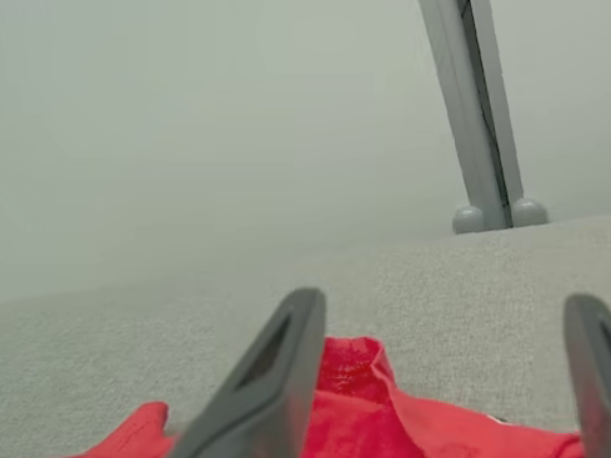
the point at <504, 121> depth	62.3 cm.
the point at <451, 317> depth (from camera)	31.0 cm.
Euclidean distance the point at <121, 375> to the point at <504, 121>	44.2 cm.
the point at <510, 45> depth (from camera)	58.2 cm.
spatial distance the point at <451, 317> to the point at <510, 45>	37.5 cm.
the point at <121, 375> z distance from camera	37.9 cm.
